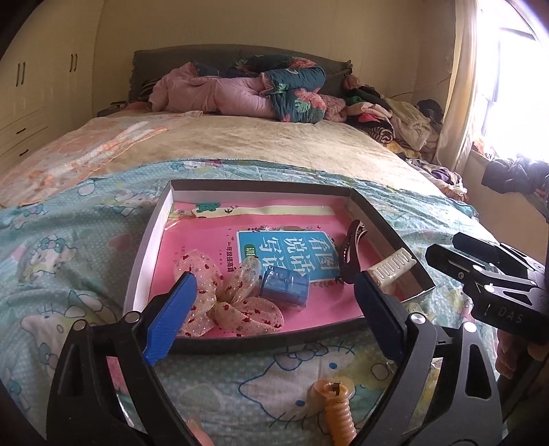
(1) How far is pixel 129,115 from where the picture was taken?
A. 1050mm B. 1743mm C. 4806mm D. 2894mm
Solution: A. 1050mm
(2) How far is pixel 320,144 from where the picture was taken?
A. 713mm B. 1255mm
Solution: A. 713mm
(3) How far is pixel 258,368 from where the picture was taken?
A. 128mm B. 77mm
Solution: A. 128mm
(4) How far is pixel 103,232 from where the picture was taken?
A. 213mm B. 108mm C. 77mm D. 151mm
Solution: A. 213mm
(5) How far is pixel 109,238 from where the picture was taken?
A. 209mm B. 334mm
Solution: A. 209mm
